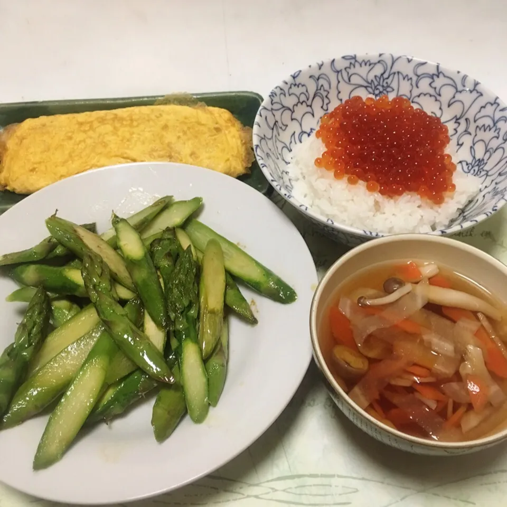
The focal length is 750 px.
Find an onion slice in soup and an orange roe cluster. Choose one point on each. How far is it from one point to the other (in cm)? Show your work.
Onion slice in soup: at (382, 317), depth: about 32.8 cm
Orange roe cluster: at (387, 147), depth: about 39.7 cm
Gap across the image: about 8.5 cm
Depth gap = 39.7 - 32.8 = 6.9 cm
Straight-line distance = sqrt(gap across the image^2 + depth gap^2) = sqrt(8.5^2 + 6.9^2) = 10.9 cm
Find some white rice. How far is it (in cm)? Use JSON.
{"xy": [367, 201], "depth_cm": 39.1}
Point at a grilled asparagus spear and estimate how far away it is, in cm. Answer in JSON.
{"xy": [187, 335], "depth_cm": 35.2}
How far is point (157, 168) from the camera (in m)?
0.41
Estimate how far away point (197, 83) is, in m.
0.52
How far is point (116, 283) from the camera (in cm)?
37.0
